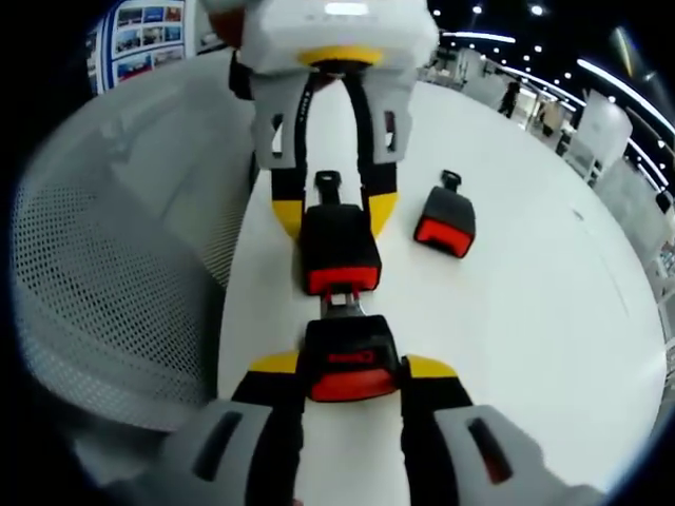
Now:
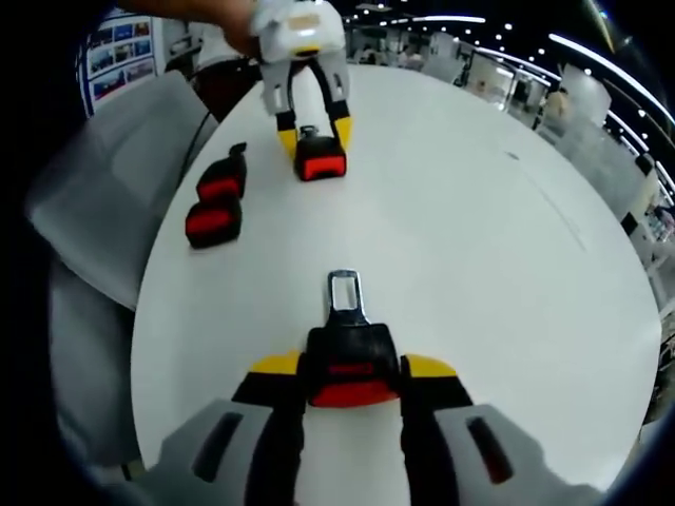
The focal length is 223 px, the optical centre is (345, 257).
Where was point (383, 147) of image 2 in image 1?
[496, 209]
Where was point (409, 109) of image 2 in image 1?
[486, 147]
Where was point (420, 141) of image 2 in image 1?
[519, 202]
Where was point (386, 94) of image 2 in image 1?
[454, 122]
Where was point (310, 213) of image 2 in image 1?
[469, 315]
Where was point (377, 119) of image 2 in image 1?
[470, 162]
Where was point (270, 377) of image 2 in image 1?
on the gripper
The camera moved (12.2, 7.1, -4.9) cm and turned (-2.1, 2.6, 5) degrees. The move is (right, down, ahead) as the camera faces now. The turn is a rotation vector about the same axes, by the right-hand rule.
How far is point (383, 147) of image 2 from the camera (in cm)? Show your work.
In image 1: (496, 209)
Lens distortion: too large to triangulate
Depth by eye ~ 28.7 cm
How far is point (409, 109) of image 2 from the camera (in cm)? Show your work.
In image 1: (486, 147)
Lens distortion: too large to triangulate
Depth by eye ~ 43.5 cm
